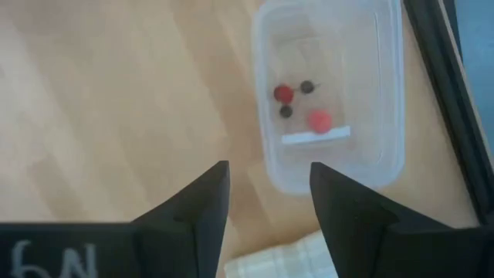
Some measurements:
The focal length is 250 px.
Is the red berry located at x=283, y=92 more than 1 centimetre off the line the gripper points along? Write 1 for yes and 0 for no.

1

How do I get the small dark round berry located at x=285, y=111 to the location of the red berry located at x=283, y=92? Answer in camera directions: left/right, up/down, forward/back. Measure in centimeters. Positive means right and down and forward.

[-0.3, -2.2, -0.4]

